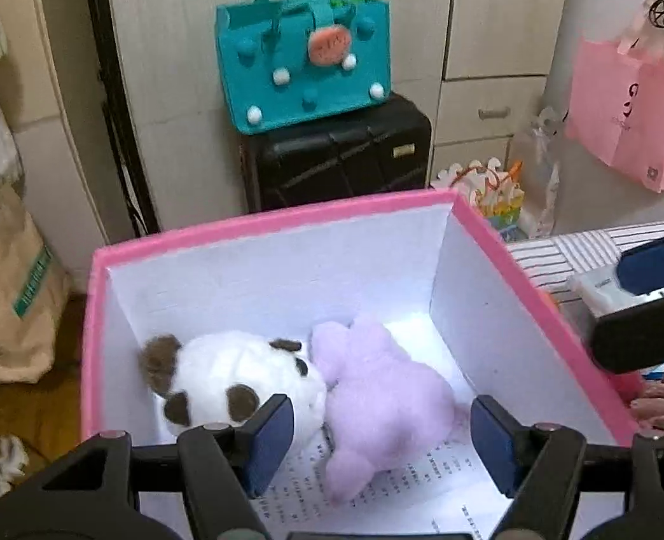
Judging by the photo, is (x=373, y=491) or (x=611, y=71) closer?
(x=373, y=491)

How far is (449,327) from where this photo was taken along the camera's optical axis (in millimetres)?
309

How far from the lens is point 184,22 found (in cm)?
79.5

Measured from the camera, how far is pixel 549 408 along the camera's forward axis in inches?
8.33

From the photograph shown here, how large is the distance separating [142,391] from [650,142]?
0.991m

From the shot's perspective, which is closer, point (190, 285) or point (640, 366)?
point (640, 366)

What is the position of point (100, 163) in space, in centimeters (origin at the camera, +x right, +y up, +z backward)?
(-60.0, 27.6, -110.6)

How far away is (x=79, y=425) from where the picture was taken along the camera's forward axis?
0.983 metres

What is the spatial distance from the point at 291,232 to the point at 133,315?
0.345 ft

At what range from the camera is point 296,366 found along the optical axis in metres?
0.238

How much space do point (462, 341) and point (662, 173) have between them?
0.795 meters

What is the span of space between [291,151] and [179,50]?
1.050ft

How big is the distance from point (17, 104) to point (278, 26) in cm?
64.6

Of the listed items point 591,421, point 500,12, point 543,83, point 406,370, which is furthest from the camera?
point 543,83

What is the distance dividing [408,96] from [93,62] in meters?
0.787

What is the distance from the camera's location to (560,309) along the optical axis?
35.3 cm

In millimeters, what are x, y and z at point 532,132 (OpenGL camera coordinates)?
(540, 385, -1190)

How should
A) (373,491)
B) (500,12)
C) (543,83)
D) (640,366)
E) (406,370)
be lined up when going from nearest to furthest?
(640,366) < (373,491) < (406,370) < (500,12) < (543,83)

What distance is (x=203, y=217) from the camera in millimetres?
1115

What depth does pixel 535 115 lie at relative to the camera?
4.059 ft

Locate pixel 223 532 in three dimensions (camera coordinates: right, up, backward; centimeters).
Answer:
(-1.7, -4.0, -6.4)

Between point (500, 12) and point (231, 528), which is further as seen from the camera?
point (500, 12)

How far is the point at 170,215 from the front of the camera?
1.073 meters
